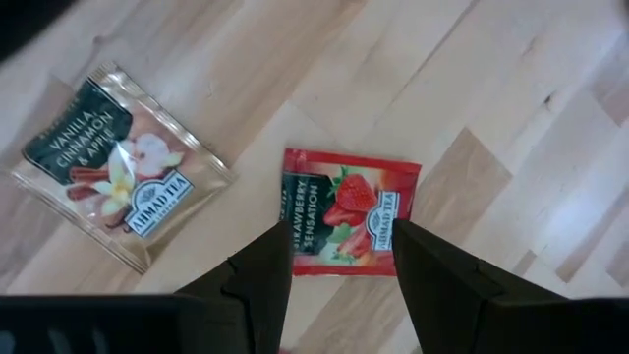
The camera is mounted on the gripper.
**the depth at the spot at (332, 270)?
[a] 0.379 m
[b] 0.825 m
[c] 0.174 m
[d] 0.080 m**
c

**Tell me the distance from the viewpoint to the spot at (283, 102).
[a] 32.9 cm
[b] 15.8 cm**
b

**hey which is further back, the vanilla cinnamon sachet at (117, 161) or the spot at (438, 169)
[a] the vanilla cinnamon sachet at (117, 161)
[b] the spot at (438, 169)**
b

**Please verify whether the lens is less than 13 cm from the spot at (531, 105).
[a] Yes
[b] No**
b

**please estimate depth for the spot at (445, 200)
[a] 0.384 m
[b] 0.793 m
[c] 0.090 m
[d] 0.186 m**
d

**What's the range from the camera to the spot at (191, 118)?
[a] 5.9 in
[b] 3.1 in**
a

